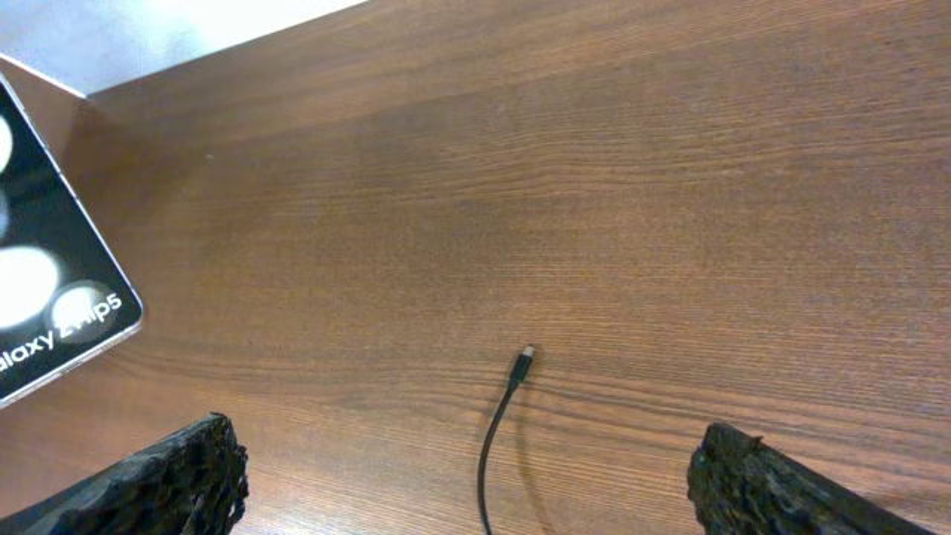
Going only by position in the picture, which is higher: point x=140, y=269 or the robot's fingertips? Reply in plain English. Point x=140, y=269 is higher in the picture.
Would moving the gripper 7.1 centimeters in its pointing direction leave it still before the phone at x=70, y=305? Yes
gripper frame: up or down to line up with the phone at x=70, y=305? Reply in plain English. In the gripper's own frame, pointing straight at the phone at x=70, y=305 requires the gripper to move down.
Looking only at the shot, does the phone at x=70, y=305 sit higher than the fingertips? Yes.
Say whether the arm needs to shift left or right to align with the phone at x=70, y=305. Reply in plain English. Relative to the gripper, the phone at x=70, y=305 is on the left.
